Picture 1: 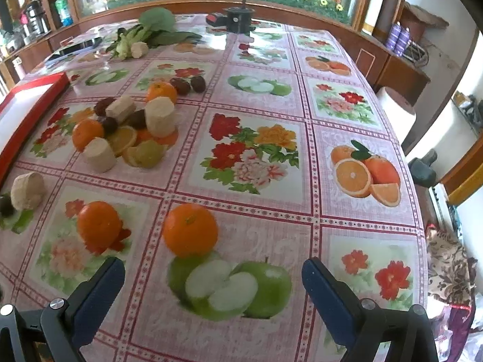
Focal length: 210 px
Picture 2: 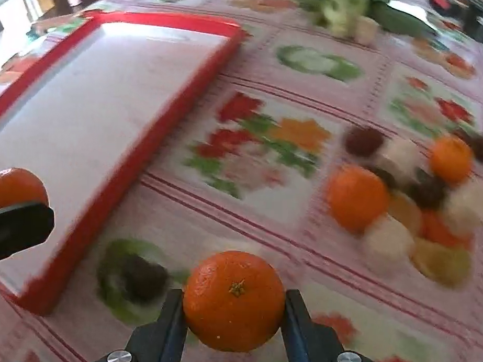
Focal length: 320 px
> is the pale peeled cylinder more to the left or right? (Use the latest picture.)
right
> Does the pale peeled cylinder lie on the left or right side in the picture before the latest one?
left
